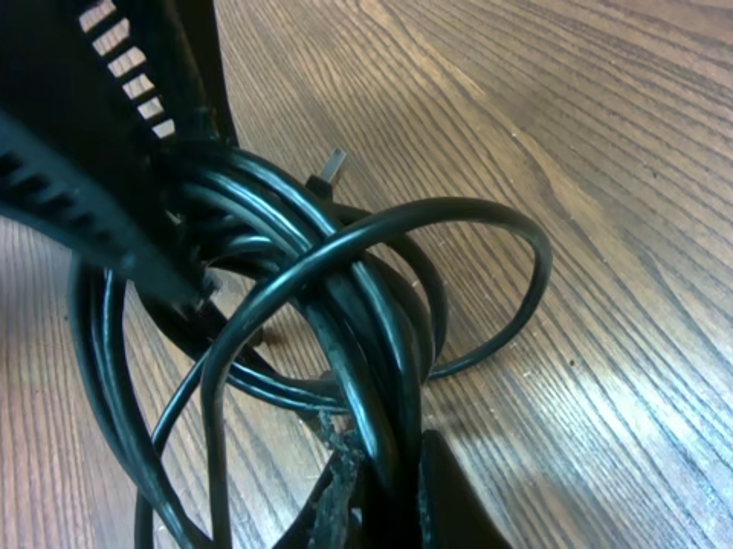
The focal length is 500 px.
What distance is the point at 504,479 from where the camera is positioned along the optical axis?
0.18 metres

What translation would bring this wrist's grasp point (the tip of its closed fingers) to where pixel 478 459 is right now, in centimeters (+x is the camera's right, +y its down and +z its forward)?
(3.5, 3.7, 9.2)

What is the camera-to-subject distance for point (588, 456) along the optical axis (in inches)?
6.71

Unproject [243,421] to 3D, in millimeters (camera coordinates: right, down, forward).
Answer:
(-57, 70, 240)

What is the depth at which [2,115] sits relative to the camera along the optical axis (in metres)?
0.07

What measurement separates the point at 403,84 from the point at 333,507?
0.852 feet

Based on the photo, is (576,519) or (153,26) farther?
(576,519)

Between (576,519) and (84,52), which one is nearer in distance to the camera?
(84,52)

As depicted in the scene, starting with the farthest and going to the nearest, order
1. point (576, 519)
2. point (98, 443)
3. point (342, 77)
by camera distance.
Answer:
point (342, 77) → point (98, 443) → point (576, 519)

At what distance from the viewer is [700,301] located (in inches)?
6.81

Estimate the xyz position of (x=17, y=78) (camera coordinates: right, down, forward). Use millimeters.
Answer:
(-46, -26, 70)

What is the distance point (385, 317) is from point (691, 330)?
0.14 metres

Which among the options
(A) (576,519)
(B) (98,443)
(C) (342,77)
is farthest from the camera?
(C) (342,77)

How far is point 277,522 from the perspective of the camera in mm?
213

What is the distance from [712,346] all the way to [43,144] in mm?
198

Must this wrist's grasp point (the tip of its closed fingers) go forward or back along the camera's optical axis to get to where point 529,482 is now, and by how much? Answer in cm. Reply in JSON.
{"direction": "forward", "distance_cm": 8.1}

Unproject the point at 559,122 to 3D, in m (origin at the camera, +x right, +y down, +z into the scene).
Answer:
(0.092, -0.073, 0.228)

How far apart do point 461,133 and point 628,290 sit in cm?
11.5

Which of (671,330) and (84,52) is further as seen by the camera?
(671,330)

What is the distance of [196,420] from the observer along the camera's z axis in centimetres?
25.2

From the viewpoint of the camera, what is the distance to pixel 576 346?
187 mm

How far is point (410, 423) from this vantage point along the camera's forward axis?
0.09 metres

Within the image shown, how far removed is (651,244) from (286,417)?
0.571 ft

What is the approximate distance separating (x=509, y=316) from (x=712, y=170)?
0.10m

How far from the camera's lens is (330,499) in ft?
0.22

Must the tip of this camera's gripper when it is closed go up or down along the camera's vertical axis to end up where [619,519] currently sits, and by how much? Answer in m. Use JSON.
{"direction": "down", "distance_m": 0.048}

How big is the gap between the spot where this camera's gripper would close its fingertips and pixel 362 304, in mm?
31
